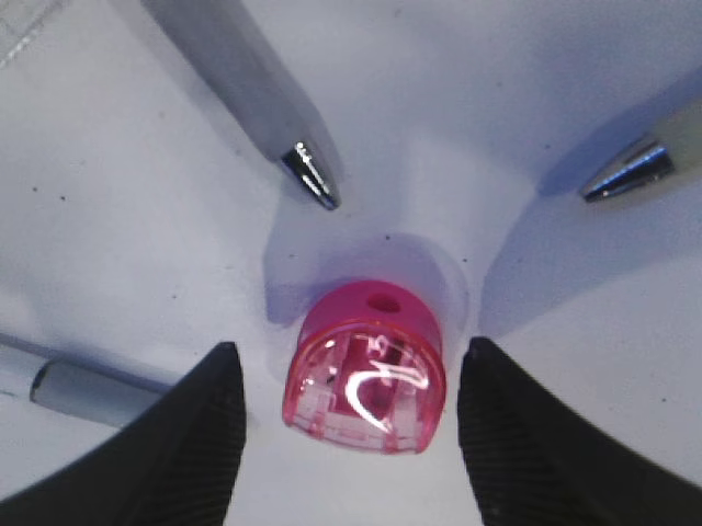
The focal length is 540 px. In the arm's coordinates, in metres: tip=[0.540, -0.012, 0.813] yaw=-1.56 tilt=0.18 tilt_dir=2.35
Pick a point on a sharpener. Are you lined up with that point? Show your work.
Sharpener: at (368, 378)
Where the gripper would land: (347, 354)
Gap right in the image ≈ 0.005 m
Gap up in the image ≈ -0.004 m
Image right, in the arm's axes = (cos(yaw), sin(yaw)) = (cos(-1.56), sin(-1.56)) = (0.011, -1.000)
Image up, in the arm's axes = (-sin(yaw), cos(yaw)) = (1.000, 0.011)
Move = gap right * image right + gap up * image up = 0.005 * (0.011, -1.000) + (-0.004) * (1.000, 0.011) = (-0.004, -0.005) m
New position = tip + move = (0.540, -0.012) + (-0.004, -0.005) = (0.536, -0.017) m
Length of the move = sqrt((-0.004)^2 + (-0.005)^2) = 0.006 m
Lined up (within 0.02 m)? 0.006 < 0.02, so yes
